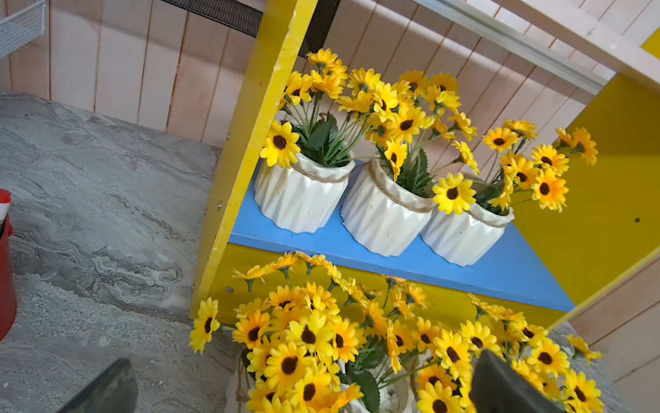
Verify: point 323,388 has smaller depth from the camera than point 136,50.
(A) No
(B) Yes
B
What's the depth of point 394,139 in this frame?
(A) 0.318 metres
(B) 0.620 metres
A
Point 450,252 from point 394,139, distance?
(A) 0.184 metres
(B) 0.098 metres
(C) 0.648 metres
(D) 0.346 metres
A
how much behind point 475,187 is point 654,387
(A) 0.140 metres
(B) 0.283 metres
B
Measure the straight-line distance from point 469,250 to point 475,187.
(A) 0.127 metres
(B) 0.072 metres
B
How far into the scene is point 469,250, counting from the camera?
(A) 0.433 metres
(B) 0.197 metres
A
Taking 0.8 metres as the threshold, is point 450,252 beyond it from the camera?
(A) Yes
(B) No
B
